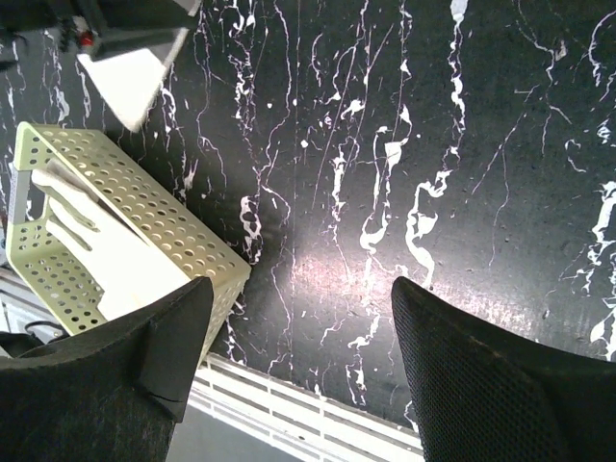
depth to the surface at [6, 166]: 0.59 metres
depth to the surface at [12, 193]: 0.44 metres
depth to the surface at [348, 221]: 0.33 metres
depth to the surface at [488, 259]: 0.28 metres
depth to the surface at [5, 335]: 0.46 metres
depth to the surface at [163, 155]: 0.42 metres
